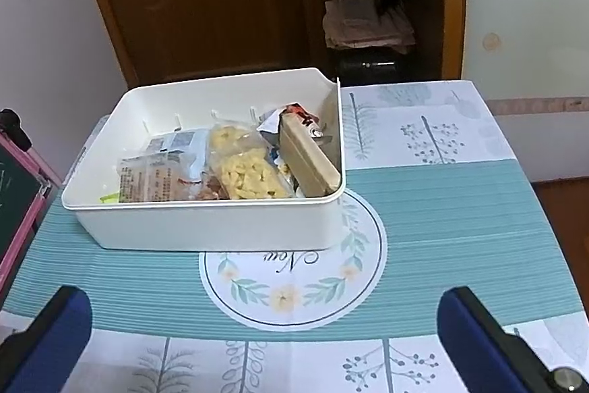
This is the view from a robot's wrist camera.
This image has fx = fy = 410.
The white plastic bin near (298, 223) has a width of 33.3 centimetres.
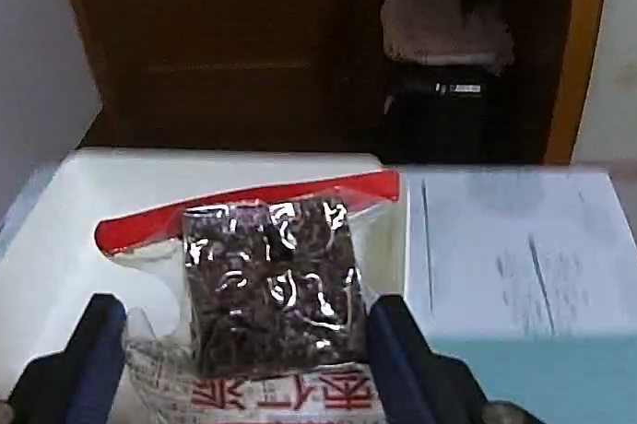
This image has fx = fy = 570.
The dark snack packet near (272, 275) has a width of 3.9 centimetres.
